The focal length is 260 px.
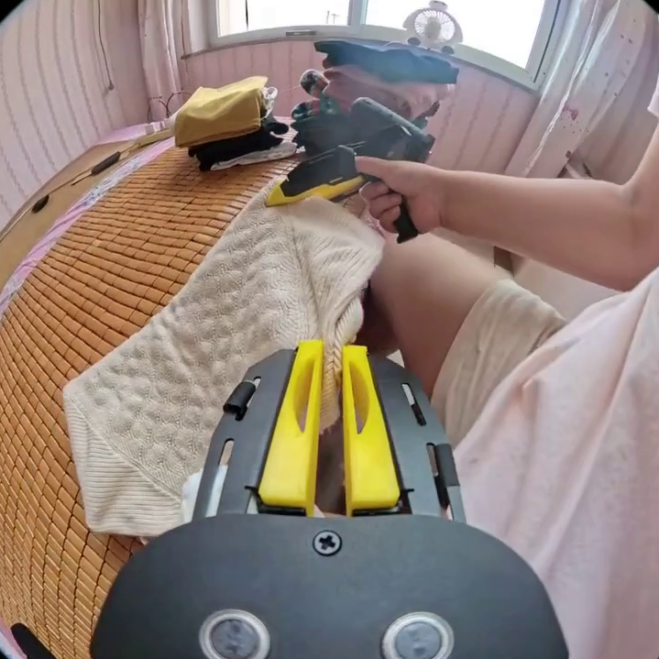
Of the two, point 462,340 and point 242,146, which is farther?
point 242,146

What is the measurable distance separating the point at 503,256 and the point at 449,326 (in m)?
1.486

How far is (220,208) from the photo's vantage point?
536 millimetres

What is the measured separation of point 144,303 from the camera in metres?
0.395

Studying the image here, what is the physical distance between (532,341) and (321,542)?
289 mm

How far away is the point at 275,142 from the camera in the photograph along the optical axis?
0.658 meters

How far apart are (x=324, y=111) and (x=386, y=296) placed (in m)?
0.591

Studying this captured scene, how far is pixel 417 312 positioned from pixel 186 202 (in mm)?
615

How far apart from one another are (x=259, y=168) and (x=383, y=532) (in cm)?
80.6

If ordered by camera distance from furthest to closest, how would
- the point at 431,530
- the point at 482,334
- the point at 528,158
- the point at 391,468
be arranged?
the point at 528,158 > the point at 482,334 > the point at 391,468 > the point at 431,530

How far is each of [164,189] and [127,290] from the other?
1.278 ft

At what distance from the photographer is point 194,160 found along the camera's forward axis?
68.3 centimetres

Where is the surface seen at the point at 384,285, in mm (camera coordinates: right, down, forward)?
(90, -73, 416)

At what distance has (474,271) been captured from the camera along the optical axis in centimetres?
32.6

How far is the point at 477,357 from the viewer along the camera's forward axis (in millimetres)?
263

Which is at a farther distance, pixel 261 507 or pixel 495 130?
pixel 495 130

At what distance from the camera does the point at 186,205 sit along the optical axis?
0.553 metres

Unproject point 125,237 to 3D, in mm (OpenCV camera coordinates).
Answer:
(-503, -229, 496)

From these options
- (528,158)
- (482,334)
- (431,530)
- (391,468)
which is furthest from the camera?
(528,158)

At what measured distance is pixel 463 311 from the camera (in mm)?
297

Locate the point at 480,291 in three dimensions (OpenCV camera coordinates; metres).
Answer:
(0.194, -0.051, 0.297)

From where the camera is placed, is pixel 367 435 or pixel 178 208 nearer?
pixel 367 435

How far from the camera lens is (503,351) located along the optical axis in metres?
0.244
